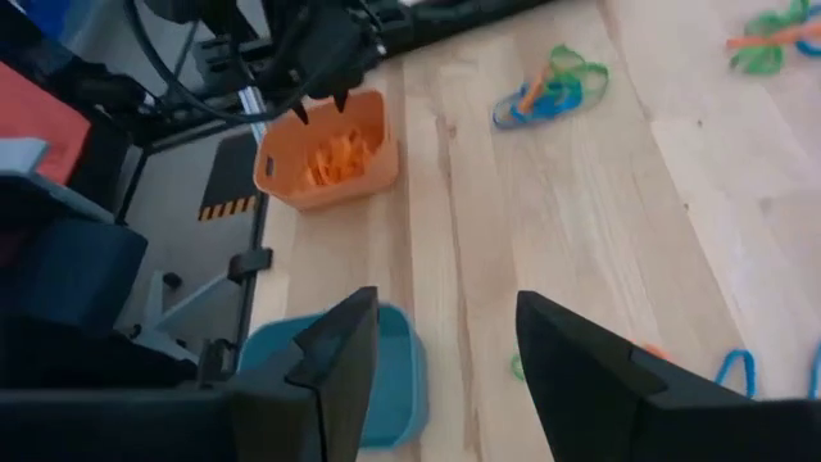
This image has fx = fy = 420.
the orange basket at column 291, row 141 horizontal offset from tool tip (inches) ... 6 left
the blue basket at column 398, row 410 forward distance from tips along the gripper's axis (inches) ... 7
gripper-frame vertical shift to the blue basket at column 398, row 410 (inches) ... 8 down
the orange basket at column 291, row 141 along-axis distance ahead of gripper (inches) ... 16
